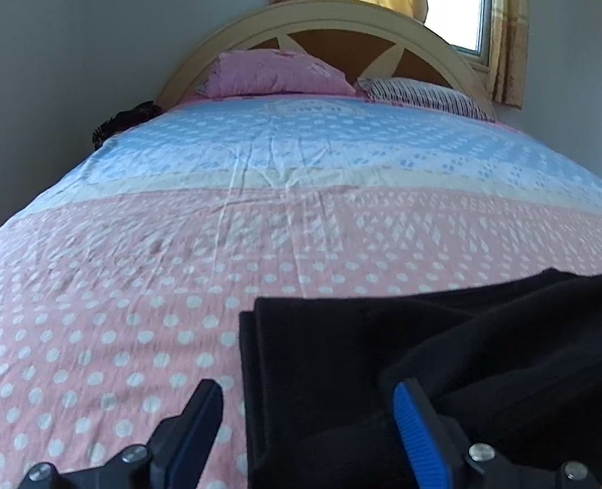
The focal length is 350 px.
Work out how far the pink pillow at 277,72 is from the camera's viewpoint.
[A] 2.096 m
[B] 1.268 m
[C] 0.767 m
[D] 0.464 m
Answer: [B] 1.268 m
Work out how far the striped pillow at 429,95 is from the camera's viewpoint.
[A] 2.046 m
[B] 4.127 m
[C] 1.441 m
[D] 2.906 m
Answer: [C] 1.441 m
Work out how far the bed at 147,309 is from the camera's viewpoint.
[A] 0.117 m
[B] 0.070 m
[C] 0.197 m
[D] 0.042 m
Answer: [C] 0.197 m
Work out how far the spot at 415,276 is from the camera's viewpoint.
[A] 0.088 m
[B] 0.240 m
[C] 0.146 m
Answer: [B] 0.240 m
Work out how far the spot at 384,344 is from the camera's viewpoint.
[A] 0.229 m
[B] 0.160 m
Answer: [B] 0.160 m
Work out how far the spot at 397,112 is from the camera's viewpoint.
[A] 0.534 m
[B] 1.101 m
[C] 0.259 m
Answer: [B] 1.101 m
